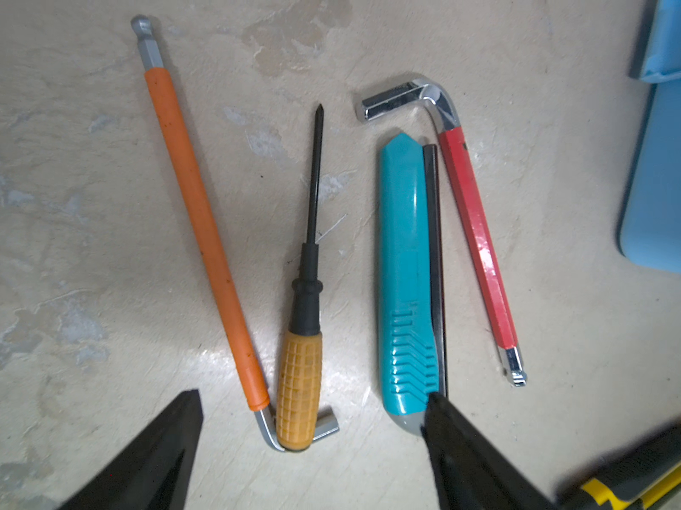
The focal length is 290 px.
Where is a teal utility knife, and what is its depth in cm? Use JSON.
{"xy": [410, 305], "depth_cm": 15.2}
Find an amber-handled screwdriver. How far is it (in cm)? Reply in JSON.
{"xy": [299, 381], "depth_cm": 13.7}
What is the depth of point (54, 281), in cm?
13.2
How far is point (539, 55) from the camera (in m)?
0.168
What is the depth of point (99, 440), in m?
0.142
